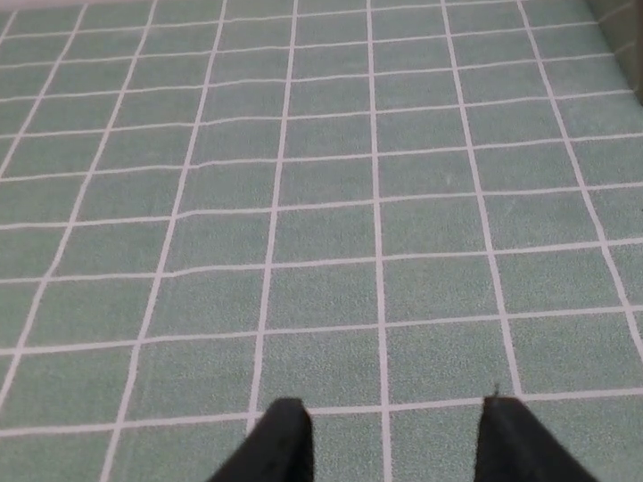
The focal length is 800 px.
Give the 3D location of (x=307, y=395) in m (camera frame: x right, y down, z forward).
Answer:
(-0.005, 0.056, 0.294)

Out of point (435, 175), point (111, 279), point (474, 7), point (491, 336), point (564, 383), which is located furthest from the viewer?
point (474, 7)

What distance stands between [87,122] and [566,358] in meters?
0.29

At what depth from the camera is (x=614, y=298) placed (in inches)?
12.29

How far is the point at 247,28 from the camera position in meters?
0.52

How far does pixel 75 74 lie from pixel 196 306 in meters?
0.23

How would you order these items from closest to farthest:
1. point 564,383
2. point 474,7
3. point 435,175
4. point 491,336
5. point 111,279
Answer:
1. point 564,383
2. point 491,336
3. point 111,279
4. point 435,175
5. point 474,7

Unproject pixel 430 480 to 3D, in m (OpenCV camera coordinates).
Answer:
(0.036, 0.079, 0.262)

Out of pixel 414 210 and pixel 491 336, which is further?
pixel 414 210

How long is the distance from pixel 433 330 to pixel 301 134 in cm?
15.5

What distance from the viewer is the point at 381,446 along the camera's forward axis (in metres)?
0.27

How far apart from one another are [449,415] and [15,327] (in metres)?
0.18

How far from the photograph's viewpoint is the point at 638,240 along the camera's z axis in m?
0.34

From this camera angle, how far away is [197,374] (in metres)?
0.31

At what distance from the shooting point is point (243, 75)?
0.48 metres

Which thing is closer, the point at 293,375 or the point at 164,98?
the point at 293,375

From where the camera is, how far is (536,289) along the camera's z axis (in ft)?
1.05

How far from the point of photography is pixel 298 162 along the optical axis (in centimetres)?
40.5

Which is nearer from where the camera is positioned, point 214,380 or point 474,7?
point 214,380

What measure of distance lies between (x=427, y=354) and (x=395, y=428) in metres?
0.04

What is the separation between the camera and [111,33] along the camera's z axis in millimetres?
533

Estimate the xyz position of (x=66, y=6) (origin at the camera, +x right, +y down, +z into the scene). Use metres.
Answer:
(-0.173, -0.160, 0.569)

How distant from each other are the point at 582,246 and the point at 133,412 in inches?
7.60
